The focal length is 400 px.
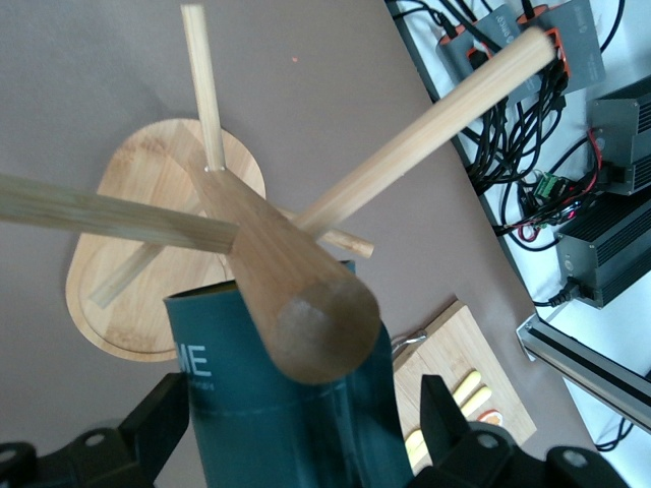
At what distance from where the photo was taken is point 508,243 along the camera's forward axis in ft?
1.698

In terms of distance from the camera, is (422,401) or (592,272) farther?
(592,272)

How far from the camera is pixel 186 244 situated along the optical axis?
0.347 ft

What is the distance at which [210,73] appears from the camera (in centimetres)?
18.5

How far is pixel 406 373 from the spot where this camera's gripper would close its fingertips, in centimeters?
34.7

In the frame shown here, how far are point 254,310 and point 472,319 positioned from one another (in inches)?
18.28

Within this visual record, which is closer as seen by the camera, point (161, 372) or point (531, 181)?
point (161, 372)

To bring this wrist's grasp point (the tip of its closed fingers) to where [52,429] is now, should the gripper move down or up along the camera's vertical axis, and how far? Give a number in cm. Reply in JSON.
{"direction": "down", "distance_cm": 10.1}

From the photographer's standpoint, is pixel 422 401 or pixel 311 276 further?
pixel 422 401

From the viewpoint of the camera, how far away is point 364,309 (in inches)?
3.12

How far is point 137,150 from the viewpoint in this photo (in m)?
0.301

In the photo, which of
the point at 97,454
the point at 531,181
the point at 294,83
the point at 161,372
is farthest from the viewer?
the point at 531,181

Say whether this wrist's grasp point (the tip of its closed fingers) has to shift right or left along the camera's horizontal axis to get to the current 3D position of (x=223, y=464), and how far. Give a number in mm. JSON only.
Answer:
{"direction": "left", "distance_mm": 25}

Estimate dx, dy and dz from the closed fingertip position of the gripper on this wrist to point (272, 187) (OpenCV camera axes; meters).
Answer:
(-0.042, -0.118, 0.198)

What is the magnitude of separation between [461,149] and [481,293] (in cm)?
19.2

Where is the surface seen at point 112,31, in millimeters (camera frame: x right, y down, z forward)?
(-156, -157, 281)

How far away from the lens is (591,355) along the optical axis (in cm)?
49.3

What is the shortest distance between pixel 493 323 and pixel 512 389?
124mm

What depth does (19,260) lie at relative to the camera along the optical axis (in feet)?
0.995

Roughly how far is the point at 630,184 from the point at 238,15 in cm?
49.2

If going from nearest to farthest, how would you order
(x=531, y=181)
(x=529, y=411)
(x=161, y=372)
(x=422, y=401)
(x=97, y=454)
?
(x=97, y=454) → (x=422, y=401) → (x=161, y=372) → (x=531, y=181) → (x=529, y=411)

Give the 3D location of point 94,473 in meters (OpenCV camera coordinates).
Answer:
(-0.053, 0.051, 0.089)

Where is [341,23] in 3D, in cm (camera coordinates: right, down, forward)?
(1.1, -19.6, 34.1)

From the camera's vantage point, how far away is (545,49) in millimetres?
93

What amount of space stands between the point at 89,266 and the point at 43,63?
150mm

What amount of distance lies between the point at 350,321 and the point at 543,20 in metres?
0.449

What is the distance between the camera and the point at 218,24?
30.5 centimetres
